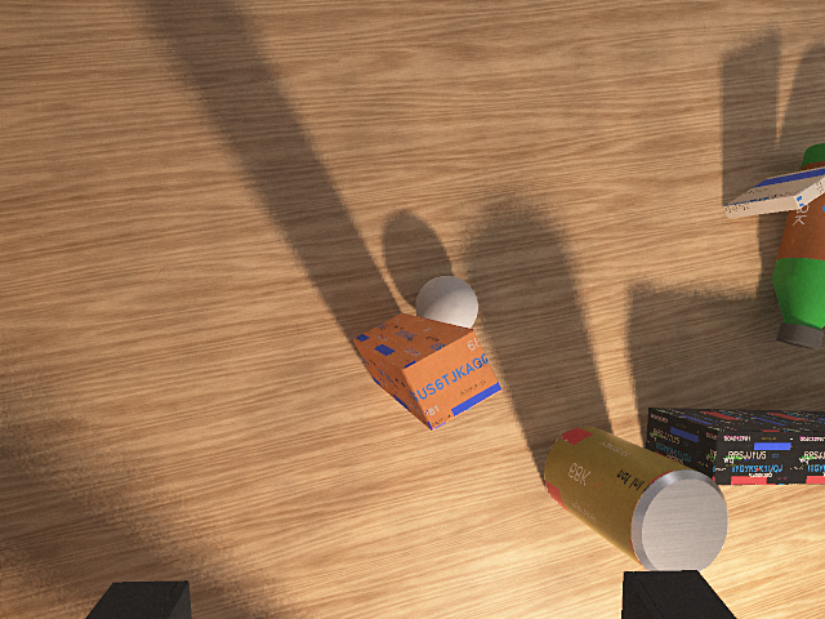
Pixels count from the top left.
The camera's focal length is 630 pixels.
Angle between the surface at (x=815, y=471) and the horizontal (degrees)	0
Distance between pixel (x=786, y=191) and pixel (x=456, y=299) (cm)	25.7
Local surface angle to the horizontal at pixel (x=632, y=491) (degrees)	90
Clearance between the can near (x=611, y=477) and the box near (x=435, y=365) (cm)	12.2
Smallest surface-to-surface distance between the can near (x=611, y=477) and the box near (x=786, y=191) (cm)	19.8
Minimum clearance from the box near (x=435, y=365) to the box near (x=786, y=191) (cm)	27.2
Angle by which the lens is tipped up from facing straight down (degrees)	14
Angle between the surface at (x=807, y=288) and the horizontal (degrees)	57
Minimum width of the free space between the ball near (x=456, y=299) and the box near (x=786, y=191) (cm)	22.8
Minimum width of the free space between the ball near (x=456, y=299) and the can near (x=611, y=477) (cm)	11.6
